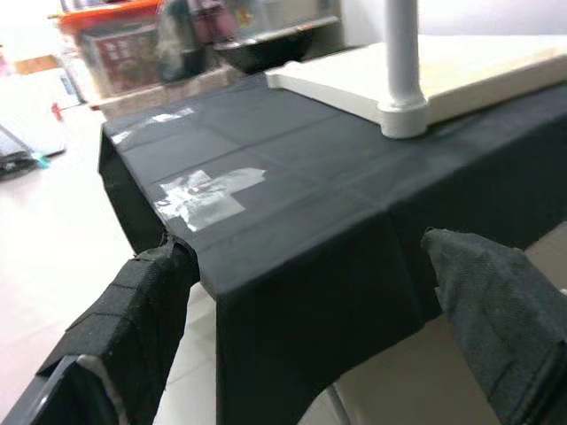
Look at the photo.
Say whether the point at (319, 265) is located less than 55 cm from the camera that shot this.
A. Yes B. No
A
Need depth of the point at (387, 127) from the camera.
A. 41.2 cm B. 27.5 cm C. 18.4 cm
A
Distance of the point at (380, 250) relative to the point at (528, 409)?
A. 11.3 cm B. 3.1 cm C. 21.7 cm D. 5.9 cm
C
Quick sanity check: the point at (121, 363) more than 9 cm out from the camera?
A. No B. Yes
A
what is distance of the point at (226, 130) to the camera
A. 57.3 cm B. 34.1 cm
A
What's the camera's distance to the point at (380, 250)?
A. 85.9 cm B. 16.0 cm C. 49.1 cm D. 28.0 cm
D
